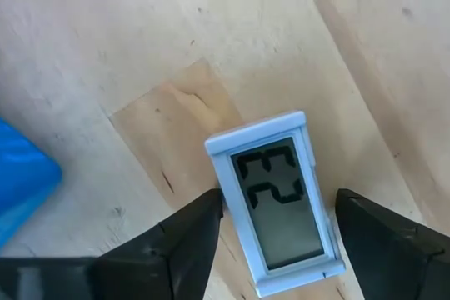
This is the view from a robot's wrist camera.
Q1. What's the lateral misalignment of the blue basket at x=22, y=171 relative to the jaws?
A. left 0.086 metres
B. right 0.086 metres
A1. A. left 0.086 metres

Q2. For alignment with the blue basket, how much vertical motion in the tool frame does the gripper need?
A. up 0.020 metres
B. down 0.020 metres
A2. A. up 0.020 metres

Q3. How far would my fingertips travel in a straight line to get to the small white clock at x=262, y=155, in metres?
A3. 0.025 metres.

